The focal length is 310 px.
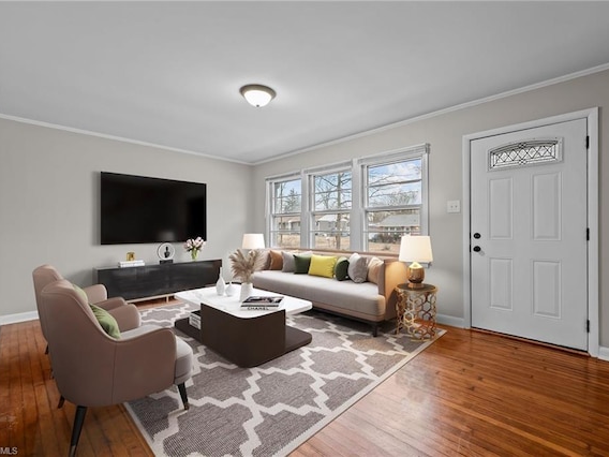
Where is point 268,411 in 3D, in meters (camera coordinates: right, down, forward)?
(-0.22, 1.15, 1.94)

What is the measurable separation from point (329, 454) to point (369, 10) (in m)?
2.57

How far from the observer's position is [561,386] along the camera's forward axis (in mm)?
2160

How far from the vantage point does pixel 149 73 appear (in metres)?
2.77

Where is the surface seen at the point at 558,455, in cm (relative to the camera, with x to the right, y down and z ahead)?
(129, 115, 152)

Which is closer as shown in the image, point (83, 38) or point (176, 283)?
point (83, 38)

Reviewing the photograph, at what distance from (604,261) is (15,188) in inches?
250

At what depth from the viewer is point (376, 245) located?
4367 millimetres

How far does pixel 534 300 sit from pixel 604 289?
1.76 feet

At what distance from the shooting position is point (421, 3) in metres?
1.87

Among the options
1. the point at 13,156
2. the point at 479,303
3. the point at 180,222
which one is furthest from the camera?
the point at 180,222

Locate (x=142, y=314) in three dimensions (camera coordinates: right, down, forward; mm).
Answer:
(-2119, 1130, 4111)

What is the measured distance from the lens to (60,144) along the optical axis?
4234mm

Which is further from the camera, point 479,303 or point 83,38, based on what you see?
point 479,303

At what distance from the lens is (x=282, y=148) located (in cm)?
531

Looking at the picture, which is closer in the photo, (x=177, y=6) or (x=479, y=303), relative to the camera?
(x=177, y=6)

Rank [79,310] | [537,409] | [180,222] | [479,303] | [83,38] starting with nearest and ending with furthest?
[79,310]
[537,409]
[83,38]
[479,303]
[180,222]

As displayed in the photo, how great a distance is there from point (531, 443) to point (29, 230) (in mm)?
5404

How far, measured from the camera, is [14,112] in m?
3.74

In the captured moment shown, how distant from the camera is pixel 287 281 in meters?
4.19

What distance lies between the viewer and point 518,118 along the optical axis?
303cm

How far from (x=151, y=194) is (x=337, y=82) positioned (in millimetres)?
3529

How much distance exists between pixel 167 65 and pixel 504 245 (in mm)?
3599
